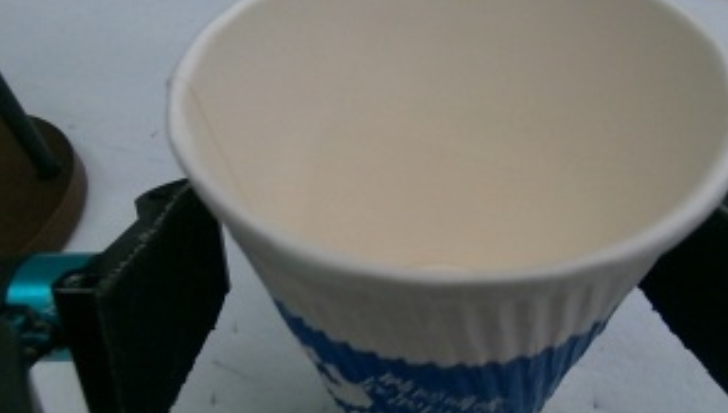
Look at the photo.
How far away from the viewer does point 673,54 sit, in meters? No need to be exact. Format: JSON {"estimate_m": 0.07}
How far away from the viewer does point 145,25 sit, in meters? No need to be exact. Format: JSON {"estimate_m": 0.29}
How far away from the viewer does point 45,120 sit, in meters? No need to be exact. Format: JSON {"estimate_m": 0.21}
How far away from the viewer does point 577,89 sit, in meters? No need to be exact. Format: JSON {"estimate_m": 0.09}
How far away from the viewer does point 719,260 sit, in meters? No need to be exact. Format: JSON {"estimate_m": 0.08}
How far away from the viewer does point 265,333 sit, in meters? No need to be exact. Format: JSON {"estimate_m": 0.15}
